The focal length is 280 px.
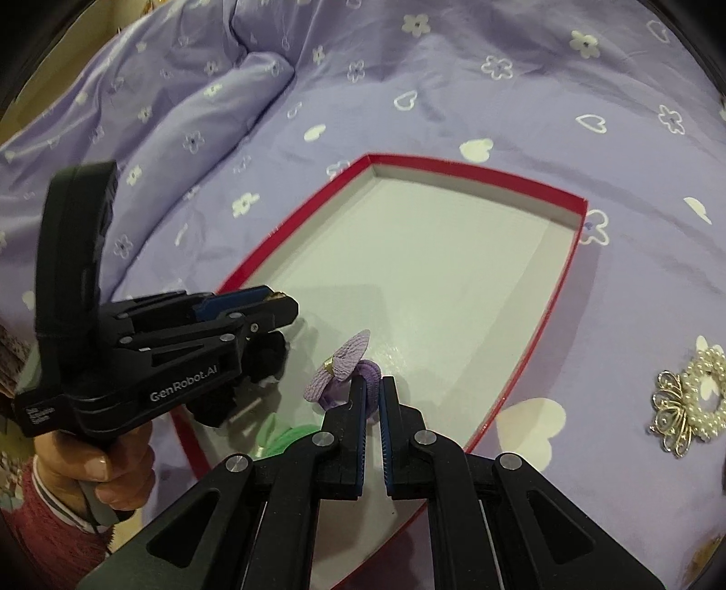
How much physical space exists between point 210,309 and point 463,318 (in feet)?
0.51

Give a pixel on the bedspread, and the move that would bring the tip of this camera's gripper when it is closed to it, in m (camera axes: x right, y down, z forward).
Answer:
(454, 82), offset (0.108, -0.329, 0.126)

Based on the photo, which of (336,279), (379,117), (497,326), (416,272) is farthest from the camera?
(379,117)

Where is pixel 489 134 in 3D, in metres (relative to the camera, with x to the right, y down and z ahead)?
(0.128, -0.189, 0.234)

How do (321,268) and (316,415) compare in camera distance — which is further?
(321,268)

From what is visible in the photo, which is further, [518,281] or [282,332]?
[282,332]

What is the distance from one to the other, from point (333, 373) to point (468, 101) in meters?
0.33

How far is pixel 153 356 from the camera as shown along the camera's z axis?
0.09 meters

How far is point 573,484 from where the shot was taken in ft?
0.28

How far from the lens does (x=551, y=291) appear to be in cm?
14.2

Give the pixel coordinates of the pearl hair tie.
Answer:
(694, 395)

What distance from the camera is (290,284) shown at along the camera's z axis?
0.22 metres

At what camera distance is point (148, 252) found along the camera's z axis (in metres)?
0.38

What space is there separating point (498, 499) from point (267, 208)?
330 mm

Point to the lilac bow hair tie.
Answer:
(338, 368)

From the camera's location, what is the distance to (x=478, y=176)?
0.19 metres

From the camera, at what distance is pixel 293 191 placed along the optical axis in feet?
0.95

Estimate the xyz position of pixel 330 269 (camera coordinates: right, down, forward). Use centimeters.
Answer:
(-3.0, -3.3, 21.3)

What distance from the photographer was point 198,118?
0.38 meters

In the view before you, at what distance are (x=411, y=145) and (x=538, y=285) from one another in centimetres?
21.3

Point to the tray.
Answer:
(536,327)
